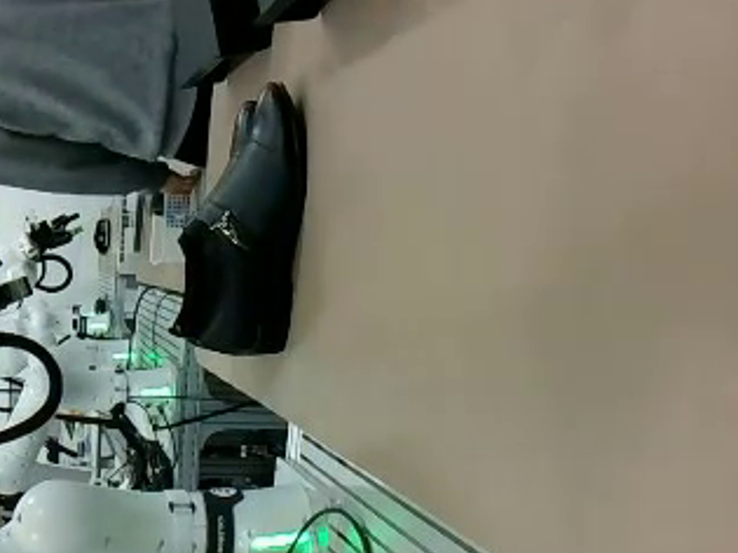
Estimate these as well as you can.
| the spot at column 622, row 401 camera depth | 36.9 centimeters. |
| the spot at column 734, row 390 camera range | 30.5 centimeters. |
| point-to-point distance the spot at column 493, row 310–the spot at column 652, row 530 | 17.6 centimeters. |
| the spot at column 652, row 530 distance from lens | 33.7 centimeters. |
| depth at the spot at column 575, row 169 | 41.6 centimeters. |
